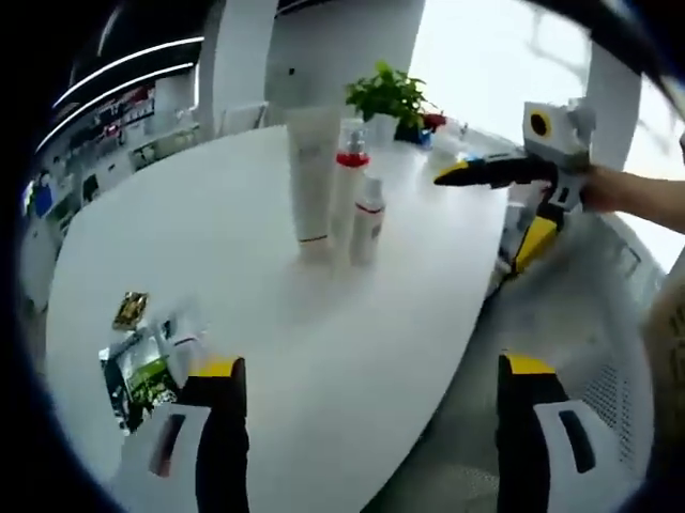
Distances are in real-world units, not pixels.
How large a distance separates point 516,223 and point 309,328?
1.464m

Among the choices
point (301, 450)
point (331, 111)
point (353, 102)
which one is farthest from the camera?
point (353, 102)

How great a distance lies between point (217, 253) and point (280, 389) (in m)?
0.215

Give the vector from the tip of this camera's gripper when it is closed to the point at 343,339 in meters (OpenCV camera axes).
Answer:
(-0.019, 0.027, 0.097)

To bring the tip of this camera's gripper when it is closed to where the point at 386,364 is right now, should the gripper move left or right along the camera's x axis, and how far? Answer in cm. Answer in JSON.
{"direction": "right", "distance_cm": 2.4}

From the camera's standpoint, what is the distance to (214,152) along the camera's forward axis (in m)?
0.633

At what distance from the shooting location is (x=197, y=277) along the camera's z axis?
241 mm

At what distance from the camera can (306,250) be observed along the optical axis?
287 mm

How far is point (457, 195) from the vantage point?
56.2cm

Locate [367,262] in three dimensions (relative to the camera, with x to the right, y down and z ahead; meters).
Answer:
(0.004, -0.001, 0.310)

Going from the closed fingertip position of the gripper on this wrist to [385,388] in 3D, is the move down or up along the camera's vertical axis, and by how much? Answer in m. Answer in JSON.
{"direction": "down", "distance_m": 0.066}

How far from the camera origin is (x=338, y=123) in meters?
0.200

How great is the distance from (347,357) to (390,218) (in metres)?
0.270

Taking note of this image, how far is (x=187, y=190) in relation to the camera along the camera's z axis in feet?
1.326

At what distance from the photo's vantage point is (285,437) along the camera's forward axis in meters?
0.139

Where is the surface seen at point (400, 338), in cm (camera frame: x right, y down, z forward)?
(3.8, 8.0, 23.1)

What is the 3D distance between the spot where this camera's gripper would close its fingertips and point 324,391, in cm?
9.1

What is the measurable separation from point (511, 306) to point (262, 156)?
0.725 meters

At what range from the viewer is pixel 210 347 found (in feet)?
0.597

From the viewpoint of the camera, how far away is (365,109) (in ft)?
2.607

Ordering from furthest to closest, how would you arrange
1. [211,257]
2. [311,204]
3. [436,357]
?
[211,257] → [311,204] → [436,357]

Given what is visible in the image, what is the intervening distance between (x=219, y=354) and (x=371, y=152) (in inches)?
29.91

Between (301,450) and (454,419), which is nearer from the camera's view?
(301,450)

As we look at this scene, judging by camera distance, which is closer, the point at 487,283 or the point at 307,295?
the point at 307,295

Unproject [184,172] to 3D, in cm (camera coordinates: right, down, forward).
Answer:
(-55.1, -27.7, 48.8)

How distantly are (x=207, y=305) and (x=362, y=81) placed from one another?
1006 millimetres

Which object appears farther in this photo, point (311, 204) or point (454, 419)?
point (311, 204)
